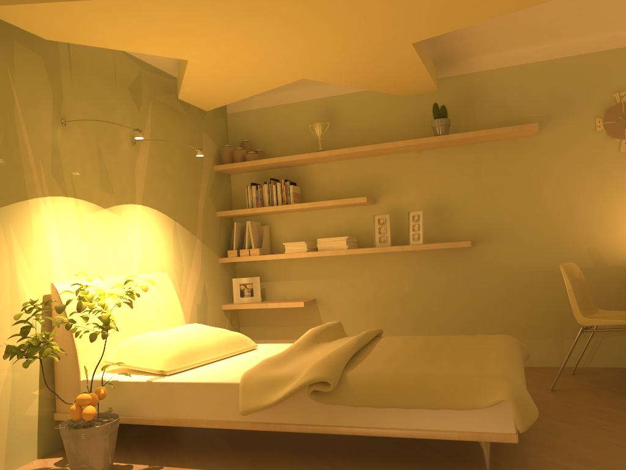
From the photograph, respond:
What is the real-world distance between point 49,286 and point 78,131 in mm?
932

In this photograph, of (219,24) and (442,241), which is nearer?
(219,24)

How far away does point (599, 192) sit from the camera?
396 cm

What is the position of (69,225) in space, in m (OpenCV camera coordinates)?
(-1.38, -0.05, 3.08)

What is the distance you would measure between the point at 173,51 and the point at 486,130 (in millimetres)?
2242

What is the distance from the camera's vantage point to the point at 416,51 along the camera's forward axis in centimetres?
333

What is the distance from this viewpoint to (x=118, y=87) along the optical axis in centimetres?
358

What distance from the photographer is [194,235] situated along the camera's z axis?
431 cm

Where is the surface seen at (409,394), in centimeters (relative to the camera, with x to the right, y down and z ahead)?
(39, 64, 218)

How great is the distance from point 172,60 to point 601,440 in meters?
3.50

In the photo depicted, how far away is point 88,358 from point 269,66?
2.03m

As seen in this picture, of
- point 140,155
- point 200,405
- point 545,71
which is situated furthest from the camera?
point 545,71

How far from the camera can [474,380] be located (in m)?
2.12

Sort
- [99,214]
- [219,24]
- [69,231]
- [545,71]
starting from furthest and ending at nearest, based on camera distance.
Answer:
1. [545,71]
2. [99,214]
3. [69,231]
4. [219,24]

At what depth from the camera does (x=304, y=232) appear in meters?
4.72

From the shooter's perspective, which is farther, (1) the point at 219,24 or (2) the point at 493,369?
(1) the point at 219,24

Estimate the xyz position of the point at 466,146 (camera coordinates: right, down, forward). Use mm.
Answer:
(1208, -697, 4278)

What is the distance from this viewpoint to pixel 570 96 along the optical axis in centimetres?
404

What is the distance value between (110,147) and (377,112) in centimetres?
216

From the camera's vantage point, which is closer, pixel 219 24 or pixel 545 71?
pixel 219 24

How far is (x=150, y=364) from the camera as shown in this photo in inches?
110

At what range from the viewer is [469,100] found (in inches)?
168

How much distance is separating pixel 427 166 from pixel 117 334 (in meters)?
2.65
